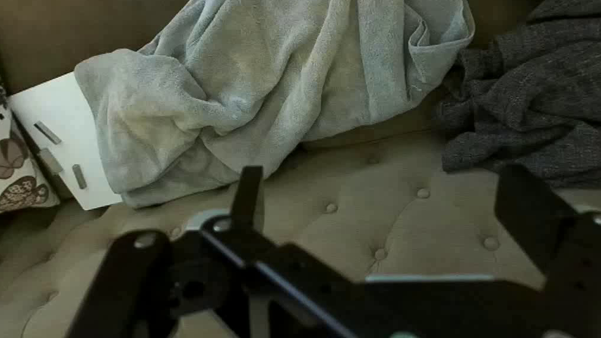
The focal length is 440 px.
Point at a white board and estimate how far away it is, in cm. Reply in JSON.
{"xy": [76, 131], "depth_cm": 91.9}
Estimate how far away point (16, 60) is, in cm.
87.7
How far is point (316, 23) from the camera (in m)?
0.728
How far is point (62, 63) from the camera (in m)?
0.859
